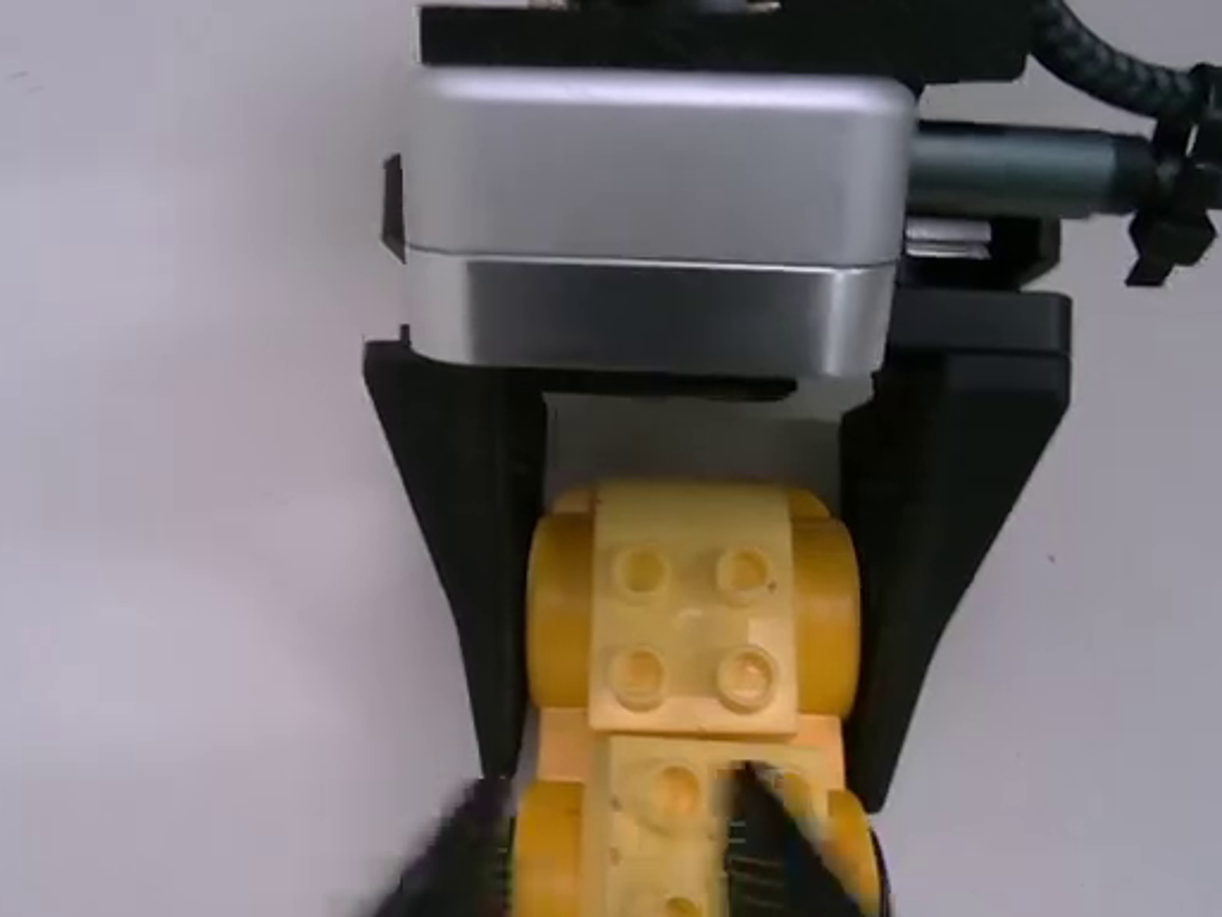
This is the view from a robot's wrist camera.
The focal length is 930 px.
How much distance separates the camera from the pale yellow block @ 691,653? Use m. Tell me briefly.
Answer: Around 0.144 metres.
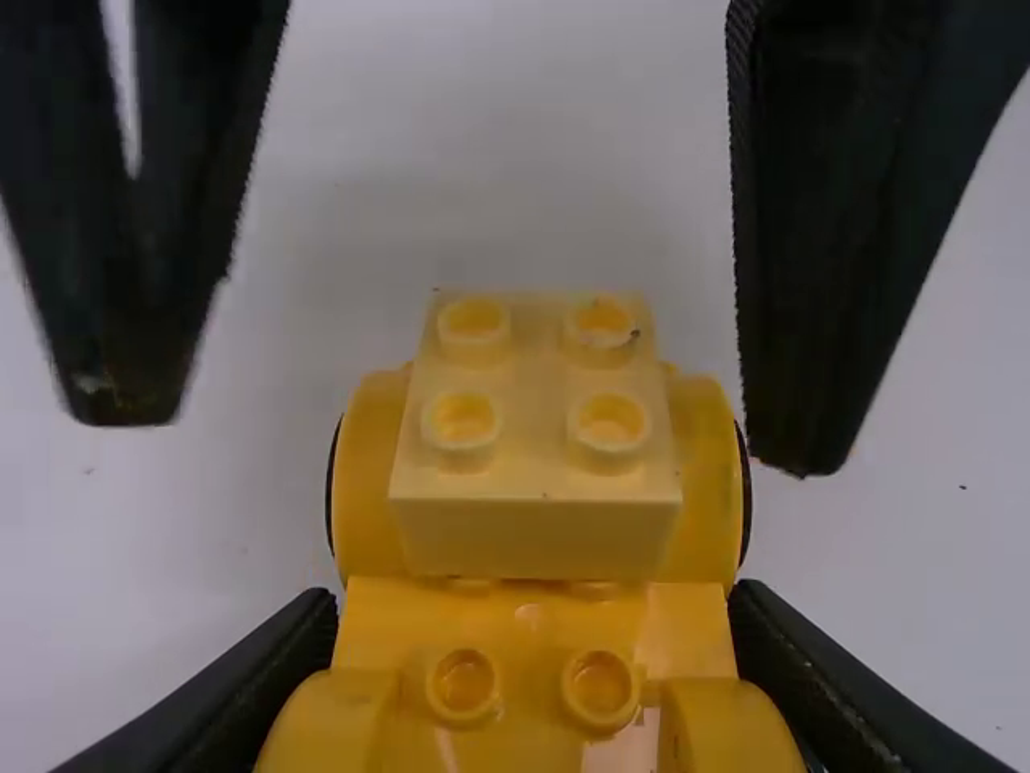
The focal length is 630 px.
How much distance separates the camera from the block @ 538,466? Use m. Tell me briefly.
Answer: Around 0.066 metres.
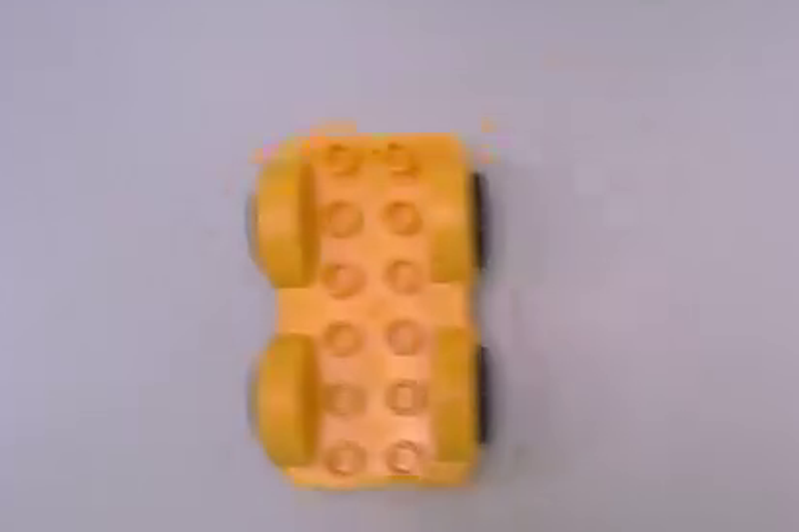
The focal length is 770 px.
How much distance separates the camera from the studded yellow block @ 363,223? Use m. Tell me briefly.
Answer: Around 0.199 metres.
